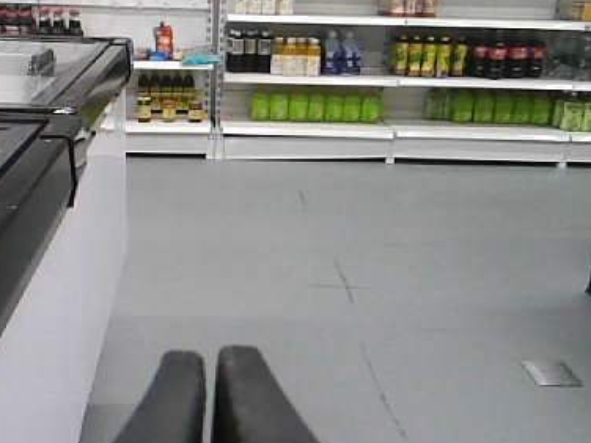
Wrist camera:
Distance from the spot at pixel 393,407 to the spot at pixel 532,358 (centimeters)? 51.2cm
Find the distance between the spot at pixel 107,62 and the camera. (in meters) 1.409m
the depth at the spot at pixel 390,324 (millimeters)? 2363mm
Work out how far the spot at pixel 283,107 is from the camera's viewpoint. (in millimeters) 4189mm
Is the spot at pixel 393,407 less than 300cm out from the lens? yes
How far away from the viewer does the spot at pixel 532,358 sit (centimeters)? 223.4cm
